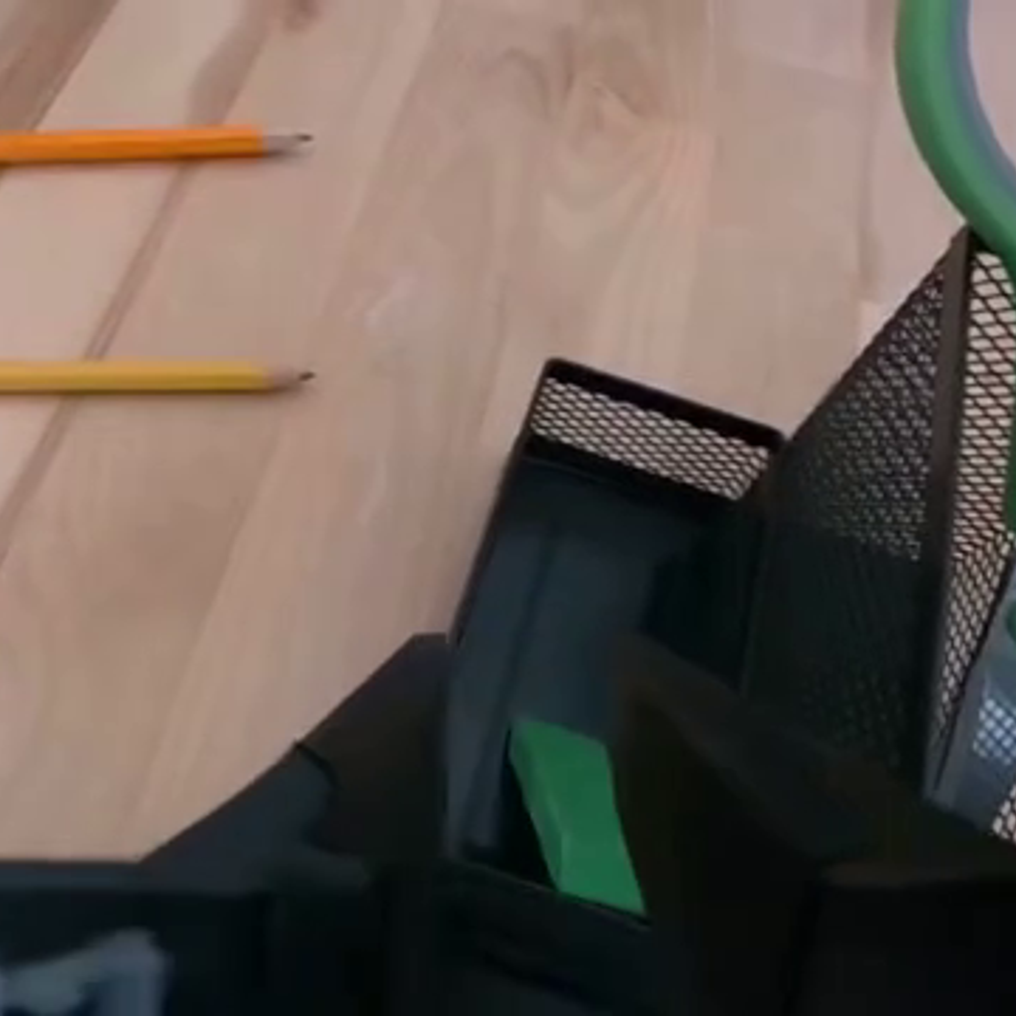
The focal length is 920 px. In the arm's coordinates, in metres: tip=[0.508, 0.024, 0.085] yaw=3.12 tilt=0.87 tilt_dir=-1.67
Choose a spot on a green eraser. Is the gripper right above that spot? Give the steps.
Green eraser: at (560, 760)
Going straight down, the gripper lands at: (445, 810)
Gap right in the image ≈ 0.022 m
Gap up in the image ≈ 0.007 m
Image right, in the arm's axes = (cos(yaw), sin(yaw)) = (cos(3.12), sin(3.12)) = (-1.000, 0.022)
Image up, in the arm's axes = (-sin(yaw), cos(yaw)) = (-0.022, -1.000)
Move = gap right * image right + gap up * image up = 0.022 * (-1.000, 0.022) + 0.007 * (-0.022, -1.000) = (-0.022, -0.007) m
New position = tip + move = (0.508, 0.024) + (-0.022, -0.007) = (0.486, 0.017) m
Distance to move = sqrt((-0.022)^2 + (-0.007)^2) = 0.023 m
Lined up (within 0.02 m)? 0.023 >= 0.02, so no
